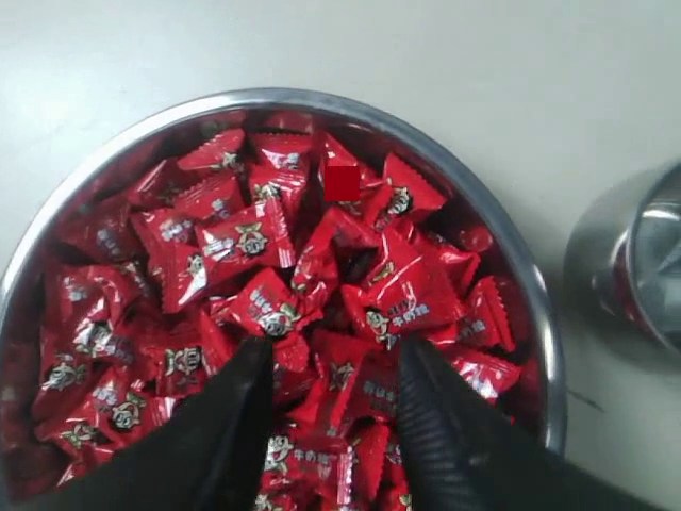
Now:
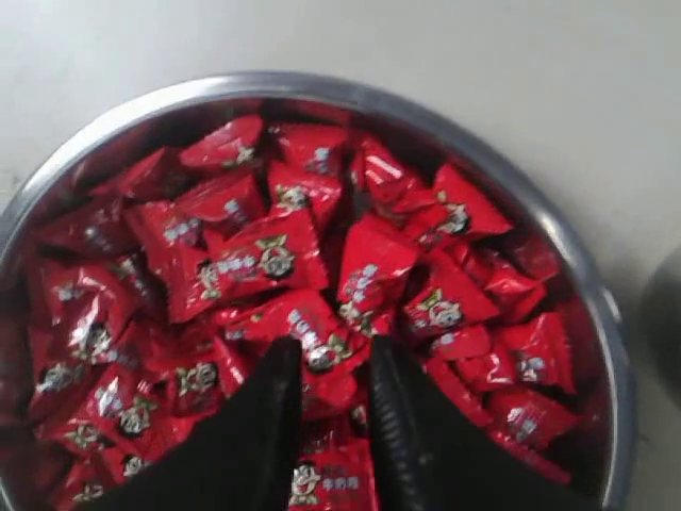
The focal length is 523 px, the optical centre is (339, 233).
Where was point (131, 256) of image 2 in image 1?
[134, 261]
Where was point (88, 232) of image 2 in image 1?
[100, 235]
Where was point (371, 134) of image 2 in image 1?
[331, 135]
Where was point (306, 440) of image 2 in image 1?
[281, 413]
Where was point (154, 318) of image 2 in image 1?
[150, 312]
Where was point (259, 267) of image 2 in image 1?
[237, 247]
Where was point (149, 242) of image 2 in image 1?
[149, 242]
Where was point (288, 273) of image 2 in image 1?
[262, 252]
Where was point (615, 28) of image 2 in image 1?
[525, 54]
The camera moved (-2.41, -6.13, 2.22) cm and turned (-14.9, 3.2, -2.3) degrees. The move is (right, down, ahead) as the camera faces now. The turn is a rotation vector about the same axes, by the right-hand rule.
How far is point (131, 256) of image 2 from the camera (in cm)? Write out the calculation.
In image 1: (134, 261)
Lens distortion: small
Without the rotation = (134, 261) rotated by (14.9, -3.2, 2.3) degrees = (96, 113)
Parallax in y = 113 - 256 = -143 px
Pixels from centre = 113 - 233 = -120 px
Depth = (focal length × move down - pixels from centre × move ahead) / parallax = (523 × (-6.13) - (-120) × 2.22) / (-143) = (-3205.99 - (-266.4)) / (-143) = -2939.59 / (-143) = 20.6 cm
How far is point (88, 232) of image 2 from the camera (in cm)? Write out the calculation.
In image 1: (100, 235)
Lens distortion: small
Without the rotation = (100, 235) rotated by (14.9, -3.2, 2.3) degrees = (57, 83)
Parallax in y = 83 - 232 = -149 px
Pixels from centre = 83 - 233 = -150 px
Depth = (focal length × move down - pixels from centre × move ahead) / parallax = (523 × (-6.13) - (-150) × 2.22) / (-149) = (-3205.99 - (-333)) / (-149) = -2872.99 / (-149) = 19.3 cm
